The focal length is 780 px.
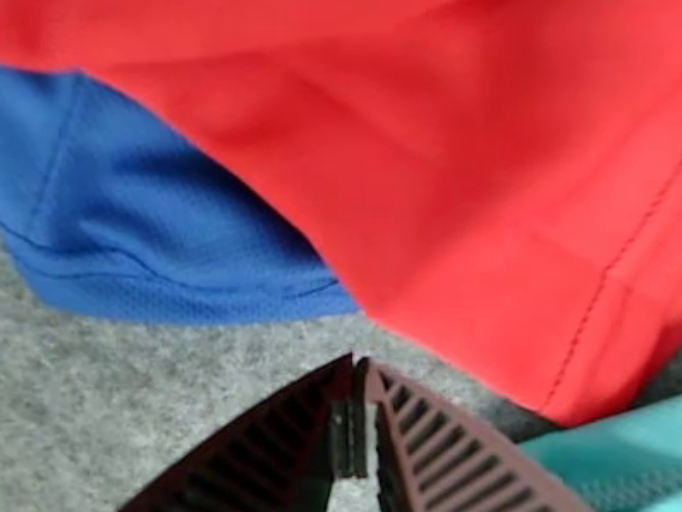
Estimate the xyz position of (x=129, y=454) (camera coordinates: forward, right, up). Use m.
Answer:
(0.165, -0.044, -0.041)

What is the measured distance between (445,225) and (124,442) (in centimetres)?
8.1

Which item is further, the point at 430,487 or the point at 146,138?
the point at 146,138

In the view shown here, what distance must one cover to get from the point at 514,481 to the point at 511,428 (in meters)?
0.07

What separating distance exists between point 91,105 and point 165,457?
0.08 m

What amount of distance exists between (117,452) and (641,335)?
0.11 meters

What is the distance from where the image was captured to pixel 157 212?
13.9cm

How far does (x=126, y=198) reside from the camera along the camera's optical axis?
13.8 cm

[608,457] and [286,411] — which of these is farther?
[608,457]

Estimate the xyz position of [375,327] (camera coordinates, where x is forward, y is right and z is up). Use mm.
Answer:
(162, 7, -15)

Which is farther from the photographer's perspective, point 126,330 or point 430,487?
point 126,330

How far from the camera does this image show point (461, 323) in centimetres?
14.7

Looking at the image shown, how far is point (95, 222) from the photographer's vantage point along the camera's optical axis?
13.8 centimetres

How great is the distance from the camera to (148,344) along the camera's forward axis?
15.9 centimetres

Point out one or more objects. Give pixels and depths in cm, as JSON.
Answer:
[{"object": "blue shirt", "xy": [138, 231], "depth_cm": 13.9}]

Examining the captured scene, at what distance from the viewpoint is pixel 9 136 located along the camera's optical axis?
0.431 feet

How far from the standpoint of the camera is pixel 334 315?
0.527 feet

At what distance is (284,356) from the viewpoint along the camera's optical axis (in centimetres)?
16.3
